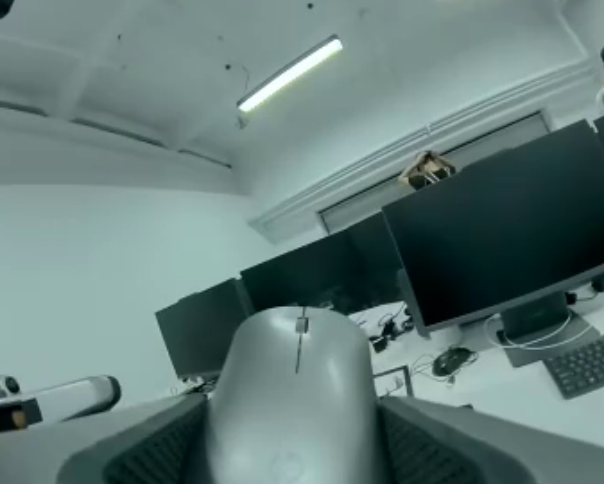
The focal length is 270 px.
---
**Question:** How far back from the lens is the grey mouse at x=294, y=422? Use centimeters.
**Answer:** 7.3

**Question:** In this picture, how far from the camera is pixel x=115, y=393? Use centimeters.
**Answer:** 17.4

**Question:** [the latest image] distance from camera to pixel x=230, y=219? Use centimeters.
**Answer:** 348.0

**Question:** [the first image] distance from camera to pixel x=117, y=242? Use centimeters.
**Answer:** 202.4

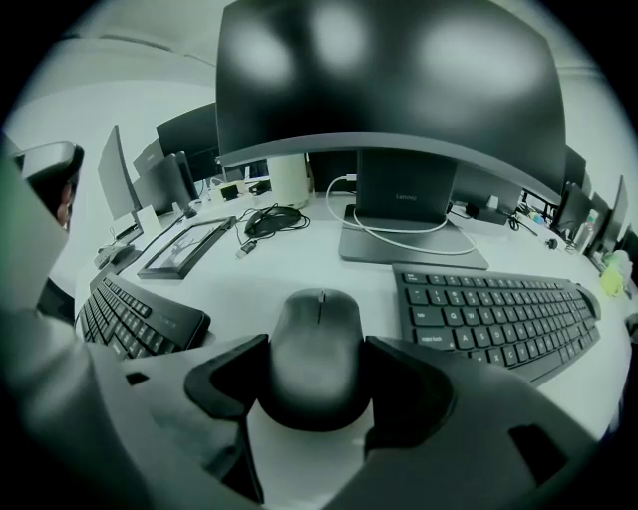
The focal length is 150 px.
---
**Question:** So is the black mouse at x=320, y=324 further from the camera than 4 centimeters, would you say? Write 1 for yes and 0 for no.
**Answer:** 1

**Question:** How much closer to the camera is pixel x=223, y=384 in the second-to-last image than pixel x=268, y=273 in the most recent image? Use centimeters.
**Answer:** 8.8

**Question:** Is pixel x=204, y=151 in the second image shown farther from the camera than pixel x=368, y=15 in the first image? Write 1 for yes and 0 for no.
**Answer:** 0

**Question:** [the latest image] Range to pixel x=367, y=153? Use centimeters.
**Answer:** 19.8

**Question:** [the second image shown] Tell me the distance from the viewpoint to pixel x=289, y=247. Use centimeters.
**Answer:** 21.7

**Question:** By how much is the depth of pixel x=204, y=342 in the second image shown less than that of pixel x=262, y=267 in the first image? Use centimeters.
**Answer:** 108.7

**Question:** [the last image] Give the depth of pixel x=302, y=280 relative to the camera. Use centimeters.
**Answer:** 16.3

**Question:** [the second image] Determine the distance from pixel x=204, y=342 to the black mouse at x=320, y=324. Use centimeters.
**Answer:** 11.5

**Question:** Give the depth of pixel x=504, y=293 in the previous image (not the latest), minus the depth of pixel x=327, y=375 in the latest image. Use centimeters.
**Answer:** 43.8

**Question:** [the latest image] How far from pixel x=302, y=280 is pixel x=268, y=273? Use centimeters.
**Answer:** 4.6

